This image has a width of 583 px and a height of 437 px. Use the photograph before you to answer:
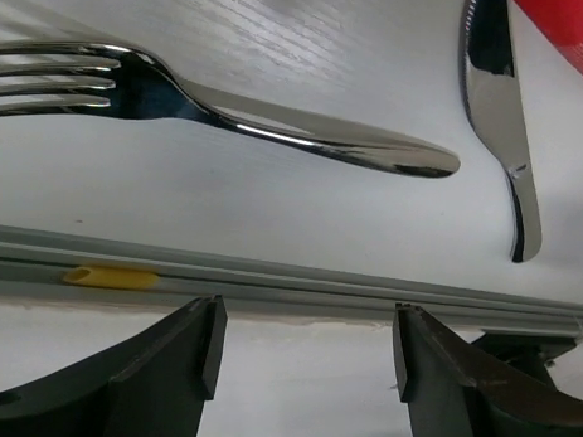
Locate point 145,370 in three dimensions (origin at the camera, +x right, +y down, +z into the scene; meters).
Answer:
(-0.028, 0.029, 0.095)

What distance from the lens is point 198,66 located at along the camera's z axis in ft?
0.517

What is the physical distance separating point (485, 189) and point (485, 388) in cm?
19.0

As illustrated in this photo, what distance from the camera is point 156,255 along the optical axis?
23.1 cm

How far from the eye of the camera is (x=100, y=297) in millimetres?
244

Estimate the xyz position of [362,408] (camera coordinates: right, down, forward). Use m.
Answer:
(0.077, 0.208, 0.524)

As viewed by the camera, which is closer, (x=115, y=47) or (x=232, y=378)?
(x=115, y=47)

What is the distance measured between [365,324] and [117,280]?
0.548 ft

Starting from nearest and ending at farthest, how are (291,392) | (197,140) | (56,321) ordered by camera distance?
(197,140), (56,321), (291,392)

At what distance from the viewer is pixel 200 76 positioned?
161 mm

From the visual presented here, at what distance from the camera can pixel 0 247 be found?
0.665 feet

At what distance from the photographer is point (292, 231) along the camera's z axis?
9.43 inches

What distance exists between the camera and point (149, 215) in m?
0.207

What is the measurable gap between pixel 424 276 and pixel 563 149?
116mm

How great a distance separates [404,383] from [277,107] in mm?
102

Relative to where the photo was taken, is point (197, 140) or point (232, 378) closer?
point (197, 140)

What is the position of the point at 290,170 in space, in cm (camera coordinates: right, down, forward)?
(0.0, -1.9, 20.5)

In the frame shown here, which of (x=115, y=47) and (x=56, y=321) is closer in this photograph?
(x=115, y=47)

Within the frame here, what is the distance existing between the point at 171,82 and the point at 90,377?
10.0 cm

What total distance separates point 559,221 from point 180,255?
8.97 inches

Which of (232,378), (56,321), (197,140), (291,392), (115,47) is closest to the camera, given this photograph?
(115,47)

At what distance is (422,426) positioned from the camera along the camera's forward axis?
0.107 metres

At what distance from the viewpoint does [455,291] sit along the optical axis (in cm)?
34.7
